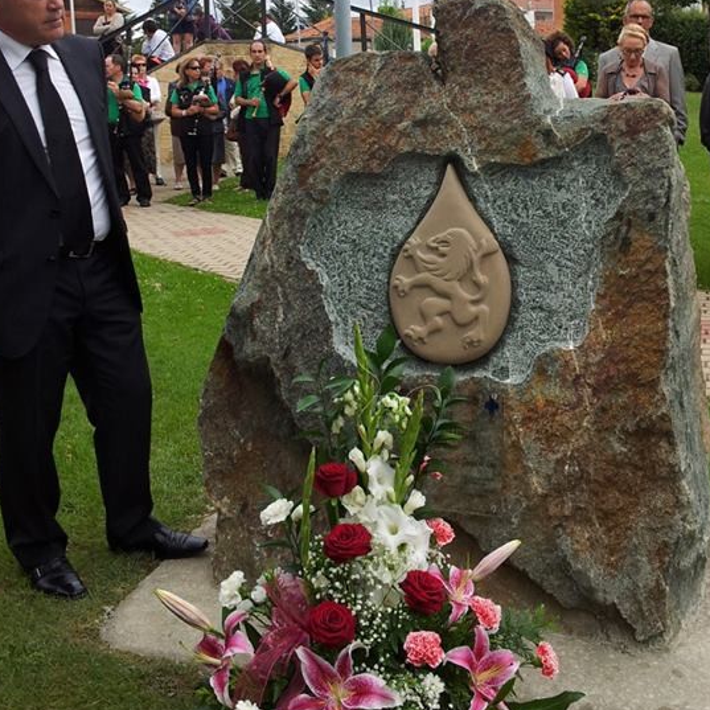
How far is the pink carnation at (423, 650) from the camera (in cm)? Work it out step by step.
Edge pixels: (403, 651), (444, 651)
Physical size ≈ 9.3 cm
Apparent size = 444 − 403 = 41 px
Focal length ≈ 1070 px
Distance from the camera = focal length × physical size / apparent size = 1070 × 9.3 / 41 = 242.7 cm
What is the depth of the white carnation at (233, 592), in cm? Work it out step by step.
Edge pixels: (235, 570), (229, 608)
Physical size ≈ 9.7 cm
Apparent size = √((235 − 229)² + (608 − 570)²) = 38 px
Distance from the camera = focal length × physical size / apparent size = 1070 × 9.7 / 38 = 273.1 cm
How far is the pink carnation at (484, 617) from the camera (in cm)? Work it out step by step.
Edge pixels: (488, 598), (488, 633)
Physical size ≈ 8.6 cm
Apparent size = 633 − 598 = 35 px
Distance from the camera = focal length × physical size / apparent size = 1070 × 8.6 / 35 = 262.9 cm
